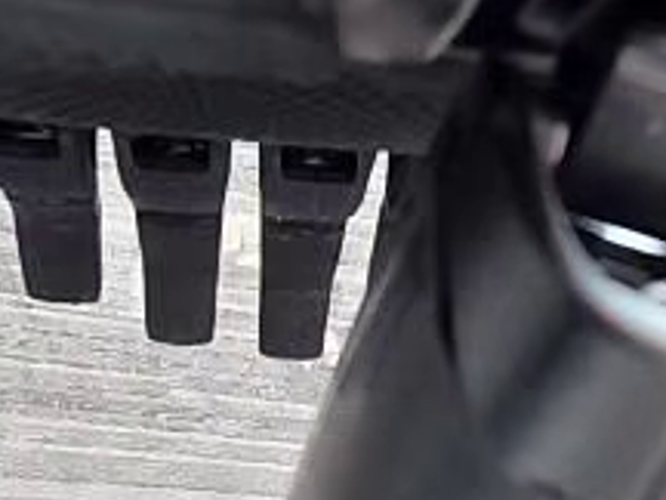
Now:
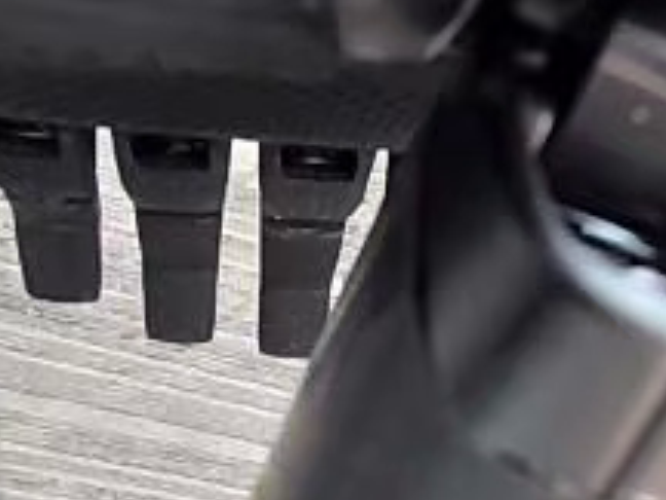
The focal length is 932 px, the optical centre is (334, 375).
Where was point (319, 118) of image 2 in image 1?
on the gripper
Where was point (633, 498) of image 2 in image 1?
on the gripper
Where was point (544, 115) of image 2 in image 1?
on the gripper
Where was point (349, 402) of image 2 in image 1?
on the gripper
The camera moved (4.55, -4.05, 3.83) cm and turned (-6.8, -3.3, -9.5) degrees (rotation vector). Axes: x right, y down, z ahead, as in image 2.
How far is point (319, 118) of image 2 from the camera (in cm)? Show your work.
Same point in image 1: it moves with the camera, so can't triangulate
Depth by eye ≈ 8.6 cm
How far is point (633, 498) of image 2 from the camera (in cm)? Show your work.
Same point in image 1: it moves with the camera, so can't triangulate
Depth by eye ≈ 5.7 cm
